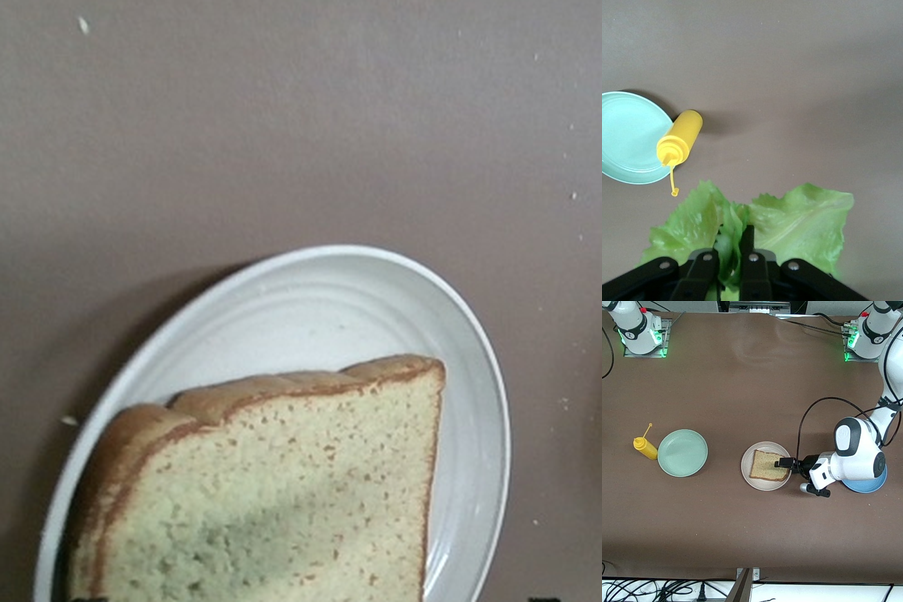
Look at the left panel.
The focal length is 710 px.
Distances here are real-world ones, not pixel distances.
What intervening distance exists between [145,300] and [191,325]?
0.067 ft

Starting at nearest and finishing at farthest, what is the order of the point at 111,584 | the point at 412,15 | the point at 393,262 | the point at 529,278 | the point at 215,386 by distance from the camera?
the point at 111,584 < the point at 215,386 < the point at 393,262 < the point at 412,15 < the point at 529,278

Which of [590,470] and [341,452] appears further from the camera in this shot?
[590,470]

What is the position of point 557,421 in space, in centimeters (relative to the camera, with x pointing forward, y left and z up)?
(37.2, -14.1, -6.6)

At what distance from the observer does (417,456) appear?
267 mm

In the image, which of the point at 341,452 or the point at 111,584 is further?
the point at 341,452

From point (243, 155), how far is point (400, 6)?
9.1 centimetres

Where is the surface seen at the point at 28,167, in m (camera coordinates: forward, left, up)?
(0.196, 0.072, 0.035)

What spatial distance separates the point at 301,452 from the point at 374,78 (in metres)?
0.140

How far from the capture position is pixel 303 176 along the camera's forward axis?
0.251 meters

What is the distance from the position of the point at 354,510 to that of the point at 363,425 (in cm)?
3.2

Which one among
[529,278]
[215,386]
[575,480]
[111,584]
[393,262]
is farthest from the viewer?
[575,480]

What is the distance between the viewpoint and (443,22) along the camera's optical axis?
285 mm

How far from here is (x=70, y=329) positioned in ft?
0.681

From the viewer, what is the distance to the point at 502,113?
314mm

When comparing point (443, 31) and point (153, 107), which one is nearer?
point (153, 107)

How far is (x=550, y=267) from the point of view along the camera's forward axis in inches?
13.80

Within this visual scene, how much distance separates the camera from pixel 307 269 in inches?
9.29

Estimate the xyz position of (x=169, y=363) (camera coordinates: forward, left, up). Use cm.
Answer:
(21.4, 3.9, -1.9)

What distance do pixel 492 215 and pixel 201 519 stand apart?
0.190 metres

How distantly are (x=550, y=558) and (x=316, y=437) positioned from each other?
8.96 inches

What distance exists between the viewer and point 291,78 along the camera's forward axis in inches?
9.60

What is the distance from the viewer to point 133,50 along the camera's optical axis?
0.691 feet
